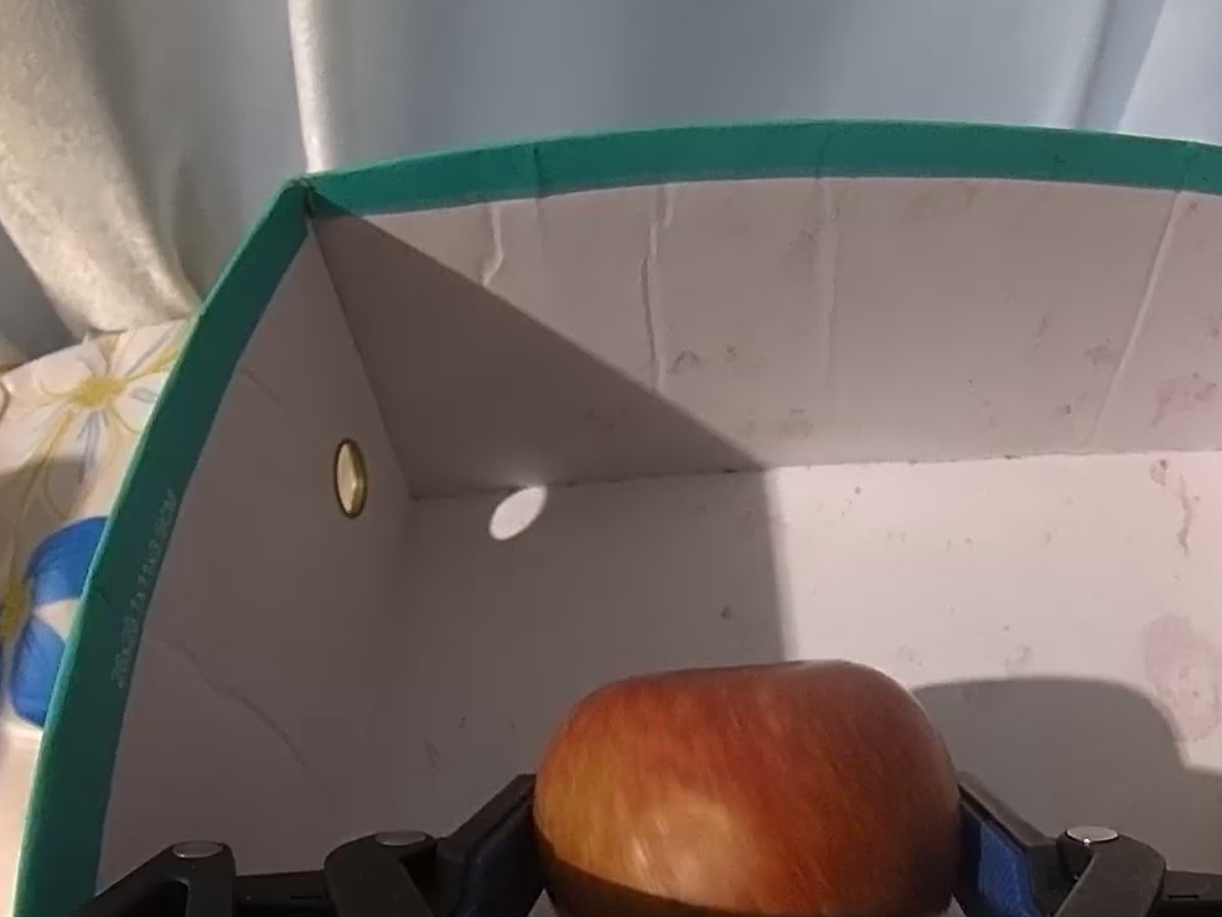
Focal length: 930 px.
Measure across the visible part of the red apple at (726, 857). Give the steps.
True size ≈ 5.4 cm
Endpoints: (543, 869), (958, 842)
Apparent size = √((958 - 543)² + (869 - 842)²) = 416 px
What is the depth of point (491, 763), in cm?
20.8
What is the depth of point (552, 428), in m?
0.239
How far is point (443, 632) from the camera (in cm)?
22.9
